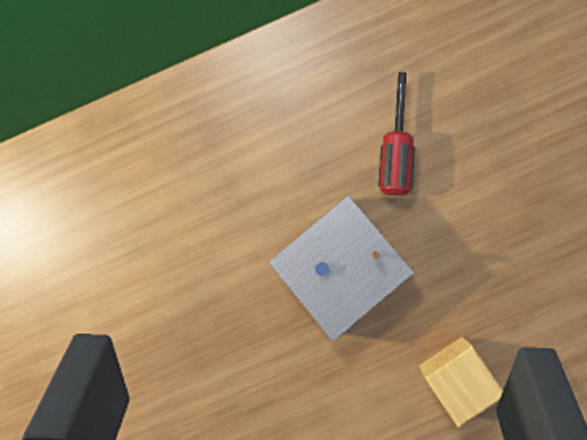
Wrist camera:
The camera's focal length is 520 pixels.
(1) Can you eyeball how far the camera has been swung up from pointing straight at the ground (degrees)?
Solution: roughly 8 degrees
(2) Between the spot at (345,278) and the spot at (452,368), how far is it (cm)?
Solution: roughly 9.5 centimeters
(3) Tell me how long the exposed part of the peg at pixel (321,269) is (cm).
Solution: roughly 0.8 centimeters
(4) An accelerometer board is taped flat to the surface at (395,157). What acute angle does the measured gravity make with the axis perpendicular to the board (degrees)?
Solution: roughly 8 degrees
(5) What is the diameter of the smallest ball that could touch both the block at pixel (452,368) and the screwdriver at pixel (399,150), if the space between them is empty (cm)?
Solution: roughly 11.4 centimeters
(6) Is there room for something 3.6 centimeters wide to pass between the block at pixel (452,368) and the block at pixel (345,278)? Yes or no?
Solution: yes
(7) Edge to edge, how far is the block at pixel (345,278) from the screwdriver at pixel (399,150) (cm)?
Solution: roughly 2.2 centimeters
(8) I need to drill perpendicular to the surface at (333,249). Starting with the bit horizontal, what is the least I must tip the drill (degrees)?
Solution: roughly 90 degrees
